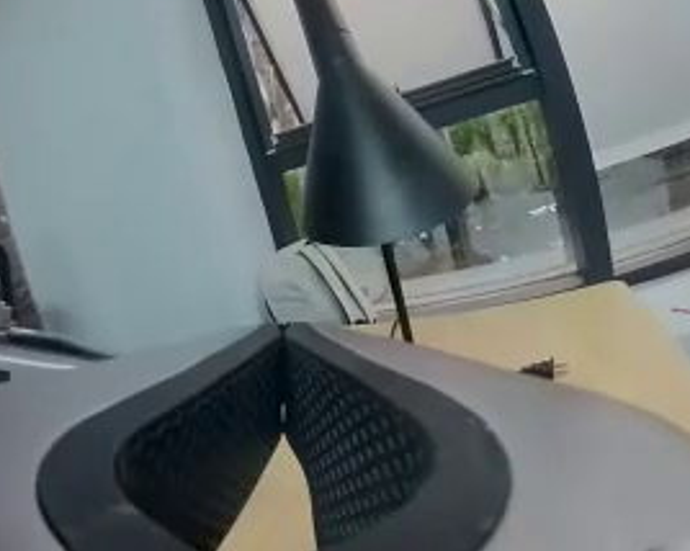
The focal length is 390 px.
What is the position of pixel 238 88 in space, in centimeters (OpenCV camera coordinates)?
(-34.0, -58.7, 111.1)

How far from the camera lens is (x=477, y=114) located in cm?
103.1

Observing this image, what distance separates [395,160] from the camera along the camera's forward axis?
262mm

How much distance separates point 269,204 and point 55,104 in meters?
0.878

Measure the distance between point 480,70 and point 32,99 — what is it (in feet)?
5.240

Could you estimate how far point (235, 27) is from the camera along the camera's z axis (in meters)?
1.054

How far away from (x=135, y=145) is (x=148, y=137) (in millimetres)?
61

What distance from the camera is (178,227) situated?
1109 millimetres

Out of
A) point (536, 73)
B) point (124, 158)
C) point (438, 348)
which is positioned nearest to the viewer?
point (438, 348)

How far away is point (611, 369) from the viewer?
0.436m

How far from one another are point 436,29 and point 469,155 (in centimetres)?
42.3

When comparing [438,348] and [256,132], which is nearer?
[438,348]

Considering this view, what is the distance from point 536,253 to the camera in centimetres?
125.9

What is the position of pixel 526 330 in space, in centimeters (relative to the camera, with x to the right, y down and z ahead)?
(25.4, 8.6, 56.1)

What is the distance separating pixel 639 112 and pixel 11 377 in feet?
4.591

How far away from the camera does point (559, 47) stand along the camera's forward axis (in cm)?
86.1

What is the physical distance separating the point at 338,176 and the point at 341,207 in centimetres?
2.3

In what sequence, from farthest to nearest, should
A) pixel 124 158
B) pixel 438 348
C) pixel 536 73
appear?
pixel 124 158, pixel 536 73, pixel 438 348

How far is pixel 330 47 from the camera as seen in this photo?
0.296 meters

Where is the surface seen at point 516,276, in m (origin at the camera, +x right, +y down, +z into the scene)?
(0.563, 0.024, 1.302)

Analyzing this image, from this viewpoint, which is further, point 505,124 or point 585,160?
point 505,124

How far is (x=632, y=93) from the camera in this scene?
0.948 metres

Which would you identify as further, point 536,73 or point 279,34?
point 279,34
